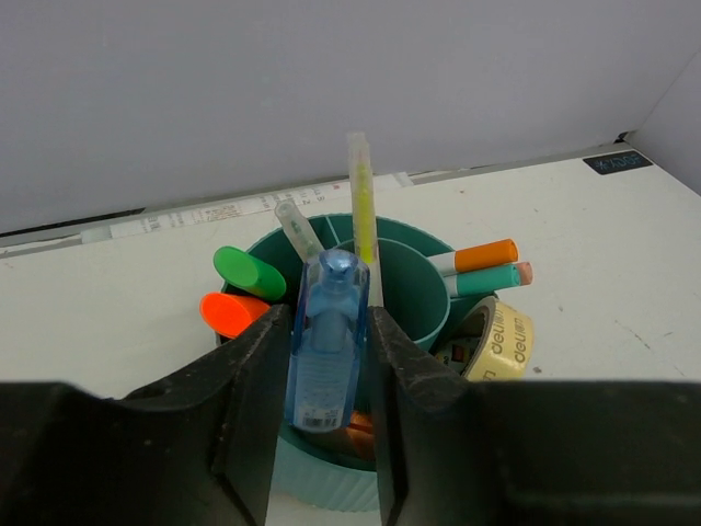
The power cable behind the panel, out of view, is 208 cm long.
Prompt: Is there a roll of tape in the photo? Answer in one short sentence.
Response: Yes, there is a roll of tape.

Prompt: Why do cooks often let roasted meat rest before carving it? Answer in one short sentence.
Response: Resting helps the meat keep more of its juices when it is cut.

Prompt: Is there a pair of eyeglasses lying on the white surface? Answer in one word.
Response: No

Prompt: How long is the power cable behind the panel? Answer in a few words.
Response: 208 cm

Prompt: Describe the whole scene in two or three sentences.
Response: A dark two-fingered gripper holds a small translucent blue bottle over a green round organizer on a white surface. The organizer has several compartments with colourful pens or markers and a roll of tape in them. A plain grey panel stands behind it.

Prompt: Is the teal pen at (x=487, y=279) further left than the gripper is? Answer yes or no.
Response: No

